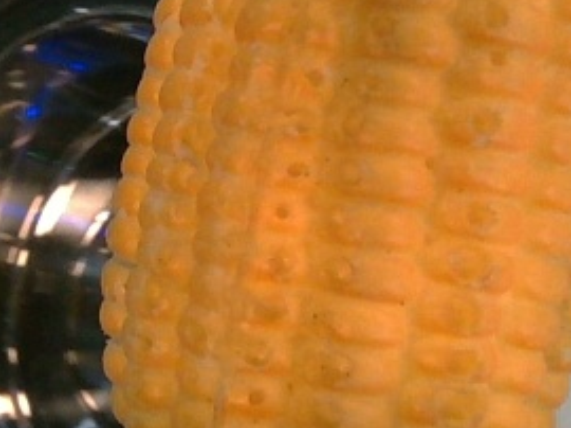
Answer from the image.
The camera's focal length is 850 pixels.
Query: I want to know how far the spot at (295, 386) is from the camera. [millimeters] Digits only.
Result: 69
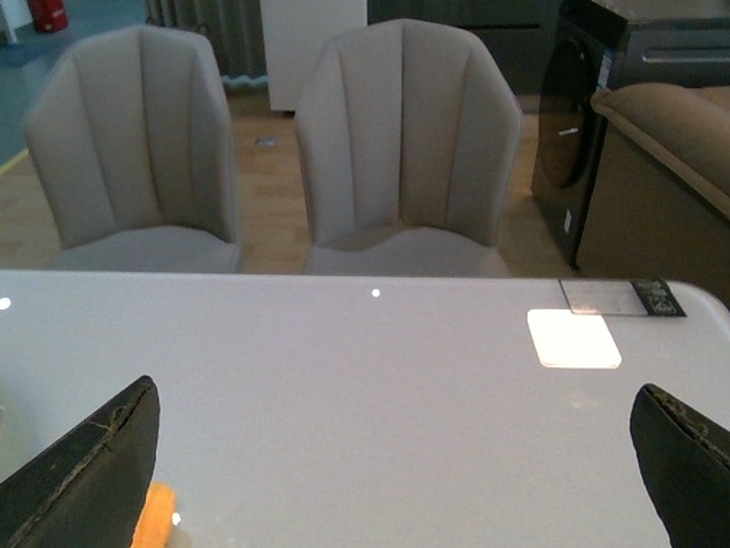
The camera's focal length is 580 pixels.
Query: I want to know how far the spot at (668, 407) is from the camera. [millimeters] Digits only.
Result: 93
